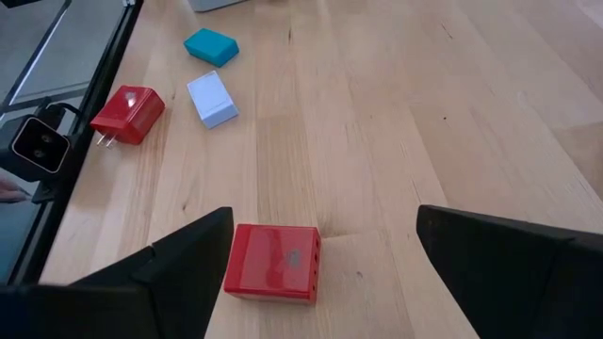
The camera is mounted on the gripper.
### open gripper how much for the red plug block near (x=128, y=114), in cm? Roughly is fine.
7cm

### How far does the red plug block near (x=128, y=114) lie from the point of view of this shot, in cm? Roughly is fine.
30cm

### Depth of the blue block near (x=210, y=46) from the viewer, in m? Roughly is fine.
0.36m

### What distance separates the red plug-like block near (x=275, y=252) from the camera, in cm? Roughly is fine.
19cm

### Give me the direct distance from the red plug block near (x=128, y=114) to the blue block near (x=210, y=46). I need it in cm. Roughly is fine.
13cm

